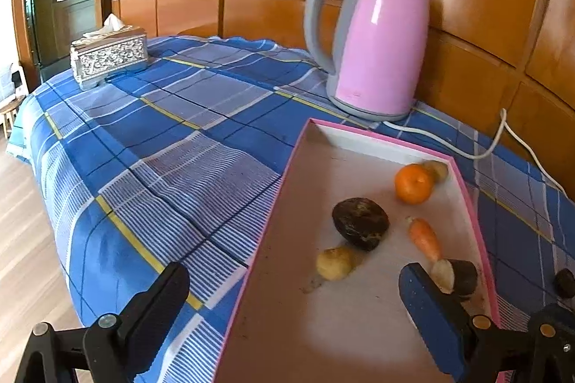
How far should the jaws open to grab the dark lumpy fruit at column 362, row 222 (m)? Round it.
Approximately 0.05 m.
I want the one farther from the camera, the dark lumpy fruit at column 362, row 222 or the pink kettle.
The pink kettle, by depth.
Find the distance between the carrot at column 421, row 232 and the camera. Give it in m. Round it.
Estimated at 0.21 m.
